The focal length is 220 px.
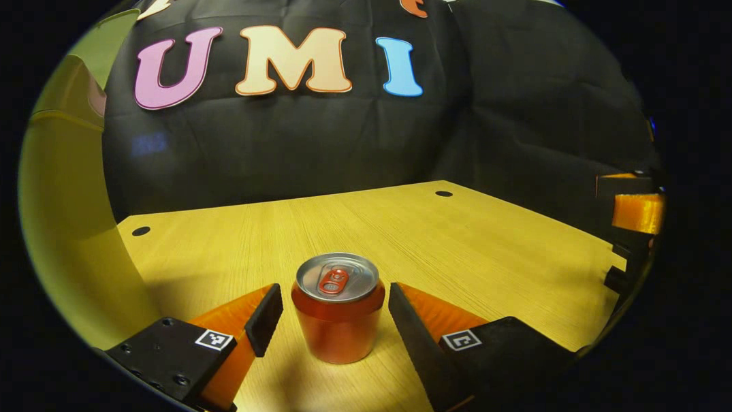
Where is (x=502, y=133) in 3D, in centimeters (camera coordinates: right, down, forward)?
(49.6, -27.4, 61.2)

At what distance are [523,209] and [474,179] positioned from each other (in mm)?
250

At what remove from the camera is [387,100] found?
606mm

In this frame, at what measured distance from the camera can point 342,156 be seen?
0.61 meters

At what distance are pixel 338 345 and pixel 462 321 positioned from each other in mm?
79

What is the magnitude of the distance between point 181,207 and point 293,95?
485mm

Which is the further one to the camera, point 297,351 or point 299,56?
point 299,56

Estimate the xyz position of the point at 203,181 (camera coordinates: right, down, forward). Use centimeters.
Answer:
(-43.6, -6.9, 45.8)

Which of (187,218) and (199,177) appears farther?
(199,177)

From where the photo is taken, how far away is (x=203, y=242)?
0.31 meters

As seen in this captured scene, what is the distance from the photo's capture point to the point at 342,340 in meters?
0.11

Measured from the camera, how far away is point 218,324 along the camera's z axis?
0.07 metres

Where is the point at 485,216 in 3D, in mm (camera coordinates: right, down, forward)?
(295, 34, 475)

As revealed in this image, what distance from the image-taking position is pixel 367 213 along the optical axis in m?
0.49

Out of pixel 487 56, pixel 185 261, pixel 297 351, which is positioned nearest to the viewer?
pixel 297 351

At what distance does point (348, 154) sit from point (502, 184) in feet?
1.86

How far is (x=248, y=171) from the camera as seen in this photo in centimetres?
51.0

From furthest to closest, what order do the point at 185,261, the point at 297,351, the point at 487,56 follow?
1. the point at 487,56
2. the point at 185,261
3. the point at 297,351

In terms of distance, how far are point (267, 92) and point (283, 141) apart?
16.3 cm

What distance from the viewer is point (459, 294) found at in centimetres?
22.7

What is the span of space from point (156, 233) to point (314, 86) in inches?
23.36

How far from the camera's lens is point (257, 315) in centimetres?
9.0

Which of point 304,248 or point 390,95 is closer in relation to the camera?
point 304,248
